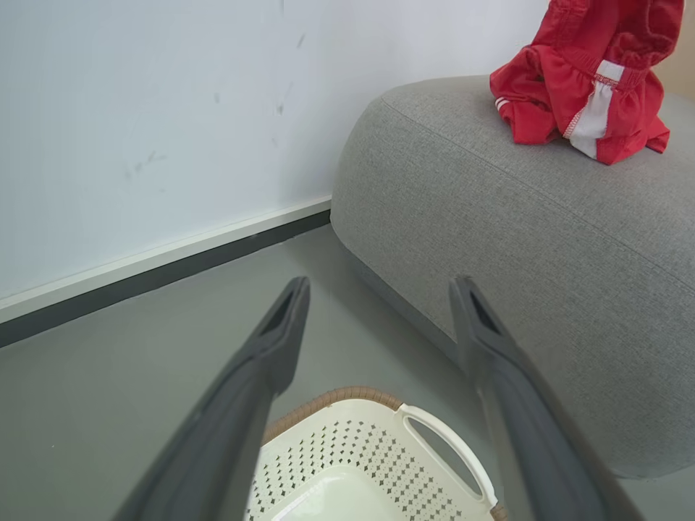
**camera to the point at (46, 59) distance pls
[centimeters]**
Somewhere near 32.6cm.

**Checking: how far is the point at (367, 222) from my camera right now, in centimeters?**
About 47.5cm.

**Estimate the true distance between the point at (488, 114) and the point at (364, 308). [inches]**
Close to 13.4in.

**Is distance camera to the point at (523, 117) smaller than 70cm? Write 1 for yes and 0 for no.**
1

